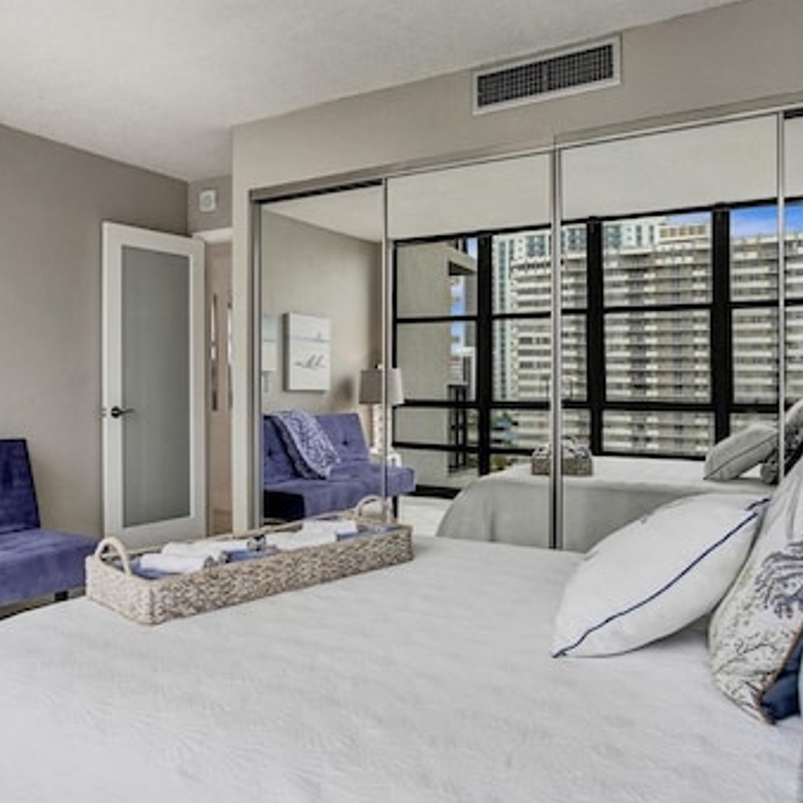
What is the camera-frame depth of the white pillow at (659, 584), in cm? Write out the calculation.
Opposite edges: (553, 628), (760, 523)
Real span across the view ≈ 40.9 cm
Apparent span = √((760 - 553)² + (628 - 523)²) = 232 px
Focal length ≈ 770 px
Distance from the camera = focal length × real span / apparent span = 770 × 40.9 / 232 = 135.7 cm
